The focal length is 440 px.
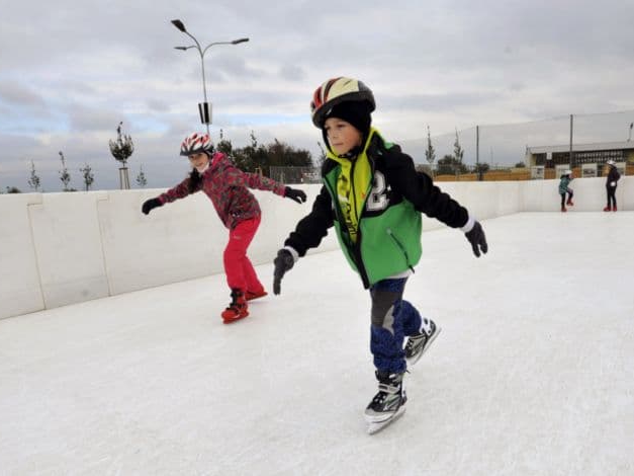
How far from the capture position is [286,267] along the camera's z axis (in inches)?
80.7

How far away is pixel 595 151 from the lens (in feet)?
59.9

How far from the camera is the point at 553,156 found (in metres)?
16.1

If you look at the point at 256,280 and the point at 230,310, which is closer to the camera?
the point at 230,310

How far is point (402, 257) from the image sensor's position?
6.37 ft

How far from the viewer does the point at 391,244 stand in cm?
192

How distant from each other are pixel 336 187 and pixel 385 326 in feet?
2.14

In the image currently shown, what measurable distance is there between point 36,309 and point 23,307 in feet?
0.38

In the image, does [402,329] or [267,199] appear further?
[267,199]

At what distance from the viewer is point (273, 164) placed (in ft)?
130

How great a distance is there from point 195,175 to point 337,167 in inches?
83.8

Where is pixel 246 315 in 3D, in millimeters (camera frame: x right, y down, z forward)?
(-583, 635, 3608)

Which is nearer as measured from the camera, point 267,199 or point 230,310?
point 230,310

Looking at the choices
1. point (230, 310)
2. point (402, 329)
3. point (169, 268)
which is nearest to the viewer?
point (402, 329)

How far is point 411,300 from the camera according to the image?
3877 mm

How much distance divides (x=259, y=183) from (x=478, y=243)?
2.16 meters

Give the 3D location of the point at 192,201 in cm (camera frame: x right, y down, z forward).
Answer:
(-155, -46, 544)

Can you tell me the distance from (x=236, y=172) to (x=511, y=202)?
12.3 metres

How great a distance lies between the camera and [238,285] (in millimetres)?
3591

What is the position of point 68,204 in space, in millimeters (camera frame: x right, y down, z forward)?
(-2484, -339, 4351)

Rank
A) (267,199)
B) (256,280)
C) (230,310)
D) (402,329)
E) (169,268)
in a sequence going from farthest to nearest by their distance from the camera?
(267,199), (169,268), (256,280), (230,310), (402,329)

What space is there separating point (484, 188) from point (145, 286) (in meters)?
10.3

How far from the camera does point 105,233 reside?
4.62 m
